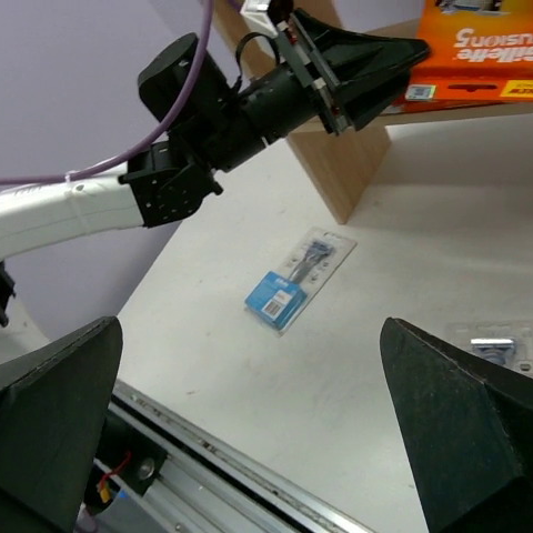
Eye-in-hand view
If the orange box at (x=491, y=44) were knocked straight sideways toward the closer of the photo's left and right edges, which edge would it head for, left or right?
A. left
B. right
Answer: B
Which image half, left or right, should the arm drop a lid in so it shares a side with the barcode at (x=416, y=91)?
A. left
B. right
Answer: B
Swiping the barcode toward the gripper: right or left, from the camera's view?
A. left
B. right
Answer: A
